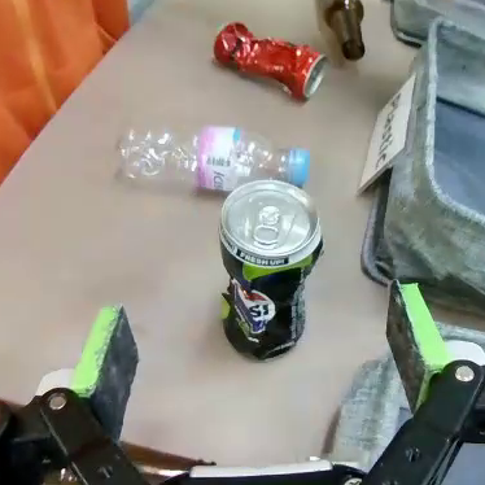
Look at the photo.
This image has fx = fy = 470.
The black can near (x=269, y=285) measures 4.9 cm across.
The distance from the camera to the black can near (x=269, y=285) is 25.8 cm.
